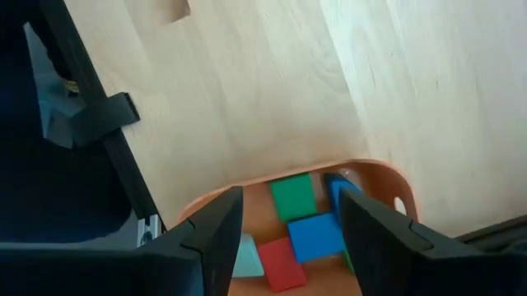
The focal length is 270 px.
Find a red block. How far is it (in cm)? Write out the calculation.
Position in the image: (282, 268)
Edge pixels: (264, 271), (296, 260)
Size in pixels = sqrt((296 - 264)**2 + (271 - 260)**2) = 34 px
Physical size ~ 2.7 cm
Distance from the camera = focal length * physical size / size in pixels = 270 * 2.7 / 34 = 21.4 cm
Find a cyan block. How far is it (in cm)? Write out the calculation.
Position in the image: (248, 264)
Edge pixels: (246, 234), (248, 276)
Size in pixels = sqrt((248 - 246)**2 + (276 - 234)**2) = 42 px
Physical size ~ 3.5 cm
Distance from the camera = focal length * physical size / size in pixels = 270 * 3.5 / 42 = 22.5 cm
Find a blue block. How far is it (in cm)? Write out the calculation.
Position in the image: (315, 231)
Edge pixels: (311, 217), (321, 256)
Size in pixels = sqrt((321 - 311)**2 + (256 - 217)**2) = 40 px
Physical size ~ 3.3 cm
Distance from the camera = focal length * physical size / size in pixels = 270 * 3.3 / 40 = 22.3 cm
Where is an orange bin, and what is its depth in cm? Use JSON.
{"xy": [381, 182], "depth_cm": 19.4}
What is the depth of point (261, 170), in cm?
22.5
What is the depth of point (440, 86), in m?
0.209
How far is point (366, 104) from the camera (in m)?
0.214
